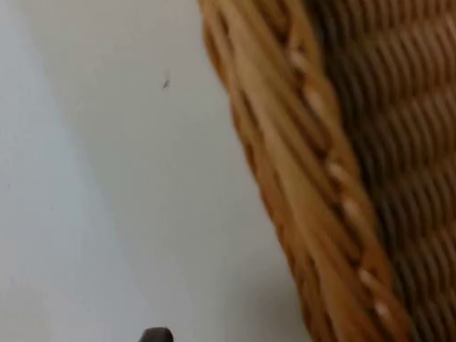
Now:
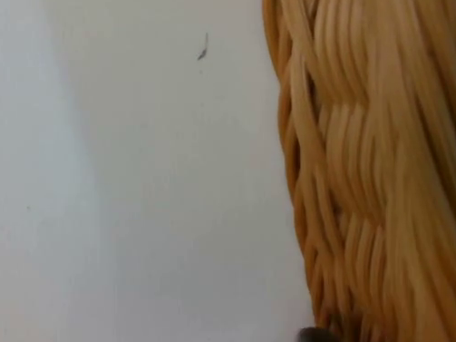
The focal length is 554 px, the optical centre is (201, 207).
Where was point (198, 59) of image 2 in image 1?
[162, 88]
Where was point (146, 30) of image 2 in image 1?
[122, 70]
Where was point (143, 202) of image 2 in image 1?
[136, 198]
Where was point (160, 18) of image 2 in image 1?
[131, 60]
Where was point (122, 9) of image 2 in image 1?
[103, 57]
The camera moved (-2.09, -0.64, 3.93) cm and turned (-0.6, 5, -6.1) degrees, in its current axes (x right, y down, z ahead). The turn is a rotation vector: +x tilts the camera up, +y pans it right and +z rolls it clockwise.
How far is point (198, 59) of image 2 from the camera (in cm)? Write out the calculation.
Same point in image 1: (162, 88)
Lens distortion: small
With the camera's turn undone = (162, 88) rotated by (0.6, -5, 6.1) degrees = (126, 75)
Disparity in x = 126 − 198 = -72 px
Pixels from centre = 126 − 201 = -75 px
Depth = (focal length × move right − pixels from centre × move ahead) ÷ disparity = (554 × (-2.09) − (-75) × 3.93) ÷ (-72) = (-1157.86 − (-294.75)) ÷ (-72) = -863.11 ÷ (-72) = 12.0 cm
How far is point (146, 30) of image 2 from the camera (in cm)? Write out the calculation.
Same point in image 1: (122, 70)
Lens distortion: small
With the camera's turn undone = (122, 70) rotated by (0.6, -5, 6.1) degrees = (87, 51)
Disparity in x = 87 − 146 = -59 px
Pixels from centre = 87 − 201 = -114 px
Depth = (focal length × move right − pixels from centre × move ahead) ÷ disparity = (554 × (-2.09) − (-114) × 3.93) ÷ (-59) = (-1157.86 − (-448.02)) ÷ (-59) = -709.84 ÷ (-59) = 12.0 cm
